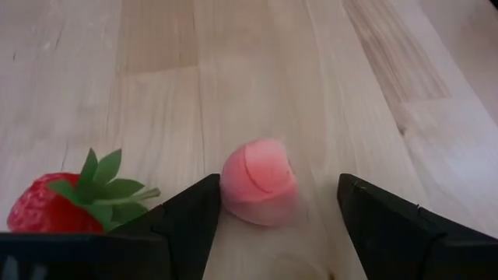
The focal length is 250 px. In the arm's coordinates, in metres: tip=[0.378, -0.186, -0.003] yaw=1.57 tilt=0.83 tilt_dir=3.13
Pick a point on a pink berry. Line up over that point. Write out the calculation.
Pink berry: at (259, 180)
Where the gripper would land: (274, 186)
Offset right in the image ≈ -0.007 m
Offset up in the image ≈ -0.007 m, after correcting for the viewing angle (in raw pixels, the point is above the landing spot)
Image right, in the arm's axes = (cos(yaw), sin(yaw)) = (cos(1.57), sin(1.57)) = (0.001, 1.000)
Image up, in the arm's axes = (-sin(yaw), cos(yaw)) = (-1.000, 0.001)
Move = offset right × image right + offset up × image up = -0.007 × (0.001, 1.000) + (-0.007) × (-1.000, 0.001) = (0.007, -0.007) m
New position = tip + move = (0.378, -0.186) + (0.007, -0.007) = (0.385, -0.193) m
Length of the move = √(0.007² + (-0.007)²) = 0.010 m
Lined up already (within 0.02 m)? 0.010 < 0.02, so yes
